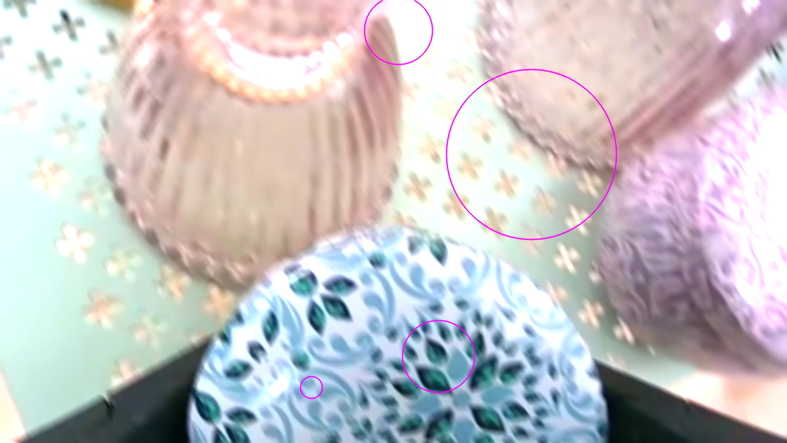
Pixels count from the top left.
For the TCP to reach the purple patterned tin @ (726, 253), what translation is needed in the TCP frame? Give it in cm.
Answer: 6.4 centimeters right, then 2.7 centimeters up, then 0.8 centimeters back
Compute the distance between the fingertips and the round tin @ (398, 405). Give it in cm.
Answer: 3.6 centimeters
